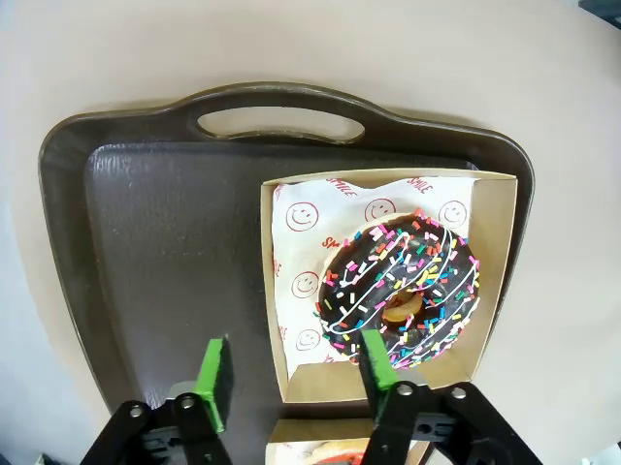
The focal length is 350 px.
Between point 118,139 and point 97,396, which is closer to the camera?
point 118,139

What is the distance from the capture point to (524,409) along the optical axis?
294 mm

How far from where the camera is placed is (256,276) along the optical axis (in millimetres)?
220

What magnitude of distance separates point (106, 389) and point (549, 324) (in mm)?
380

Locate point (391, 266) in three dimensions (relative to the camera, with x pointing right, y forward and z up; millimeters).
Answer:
(43, 168, -14)

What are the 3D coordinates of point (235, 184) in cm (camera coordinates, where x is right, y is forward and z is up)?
(-3.9, 19.7, 3.1)

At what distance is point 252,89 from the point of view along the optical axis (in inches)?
5.77

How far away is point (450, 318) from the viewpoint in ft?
0.605

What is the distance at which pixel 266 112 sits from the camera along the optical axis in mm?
176

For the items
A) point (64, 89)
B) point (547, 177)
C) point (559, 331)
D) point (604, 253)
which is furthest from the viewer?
point (559, 331)

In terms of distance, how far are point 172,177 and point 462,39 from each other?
0.189 metres

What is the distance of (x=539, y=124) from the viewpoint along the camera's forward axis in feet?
0.607

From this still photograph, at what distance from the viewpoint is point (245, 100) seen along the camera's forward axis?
0.151m

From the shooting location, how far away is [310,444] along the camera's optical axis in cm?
24.7

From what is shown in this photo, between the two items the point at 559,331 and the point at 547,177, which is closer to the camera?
the point at 547,177

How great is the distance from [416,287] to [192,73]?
16.9cm

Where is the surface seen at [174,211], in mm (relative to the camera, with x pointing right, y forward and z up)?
(-78, 202, 17)

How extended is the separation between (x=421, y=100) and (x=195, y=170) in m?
0.135

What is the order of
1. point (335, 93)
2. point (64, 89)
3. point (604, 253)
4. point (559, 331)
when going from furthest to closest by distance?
point (559, 331) → point (604, 253) → point (64, 89) → point (335, 93)

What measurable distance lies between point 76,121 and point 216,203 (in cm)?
9.7

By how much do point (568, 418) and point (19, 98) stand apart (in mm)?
642

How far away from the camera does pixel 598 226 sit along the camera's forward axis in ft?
0.697

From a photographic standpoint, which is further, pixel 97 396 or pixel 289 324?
pixel 97 396
